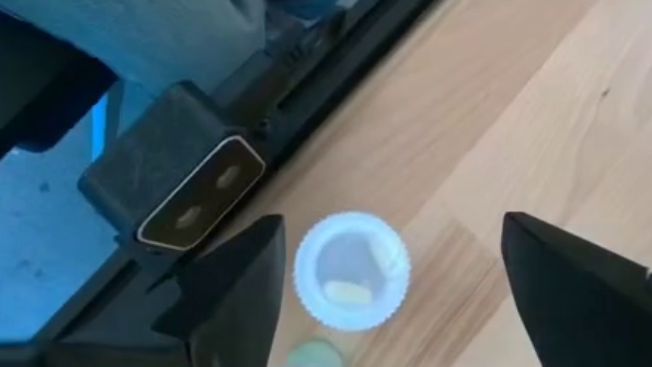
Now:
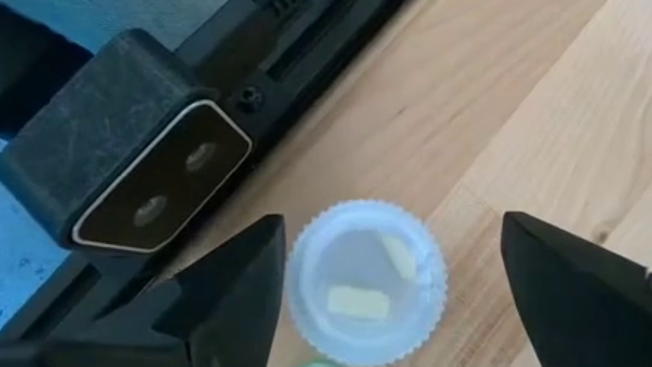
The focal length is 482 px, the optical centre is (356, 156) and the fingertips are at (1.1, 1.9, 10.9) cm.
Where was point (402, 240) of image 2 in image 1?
[383, 243]
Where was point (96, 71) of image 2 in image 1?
[157, 113]
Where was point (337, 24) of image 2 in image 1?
[336, 65]
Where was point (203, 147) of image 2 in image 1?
[230, 169]
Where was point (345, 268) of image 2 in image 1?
[337, 265]
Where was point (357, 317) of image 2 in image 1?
[346, 297]
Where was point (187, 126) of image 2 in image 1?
[221, 155]
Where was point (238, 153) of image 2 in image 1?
[255, 173]
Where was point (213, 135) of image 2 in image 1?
[238, 160]
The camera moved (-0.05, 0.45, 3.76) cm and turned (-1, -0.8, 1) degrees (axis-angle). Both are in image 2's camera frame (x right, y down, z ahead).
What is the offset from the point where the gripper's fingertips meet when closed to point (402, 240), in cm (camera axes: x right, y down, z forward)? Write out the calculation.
Same point in image 1: (383, 243)
Lens distortion: small, but the shift is too small to rely on once the turn is undone
Estimated depth ≈ 9.3 cm
Right of the camera = (x − centre x) × depth / focal length = (402 − 356) × 9.3 / 482 = 0.9 cm
Down from the camera = (y − centre y) × depth / focal length = (240 − 156) × 9.3 / 482 = 1.6 cm
From the fingertips = (right, down, depth) − fingertips = (0.9, 1.6, 9.3) − (1.1, 1.9, 10.9) = (-0.2, -0.3, -1.6) cm
Between the fingers? yes
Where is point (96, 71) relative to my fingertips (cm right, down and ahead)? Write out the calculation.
Same point in image 1: (157, 113)
Lens distortion: small
Corrected for the turn = (157, 113) rotated by (1, 0.8, -1) degrees = (164, 108)
Disparity in x = 164 − 96 = 68 px
Pixels from centre = 164 − 356 = -192 px
Depth = (focal length × move right − pixels from centre × move ahead) / disparity = (482 × (-0.05) − (-192) × 3.76) / 68 = (-24.1 − (-721.92)) / 68 = 697.82 / 68 = 10.3 cm
Right of the camera = (x − centre x) × depth / focal length = (96 − 356) × 10.3 / 482 = -5.6 cm
Down from the camera = (y − centre y) × depth / focal length = (71 − 156) × 10.3 / 482 = -1.8 cm
From the fingertips = (right, down, depth) − fingertips = (-5.6, -1.8, 10.3) − (1.1, 1.9, 10.9) = (-6.7, -3.7, -0.6) cm
Between the fingers? no
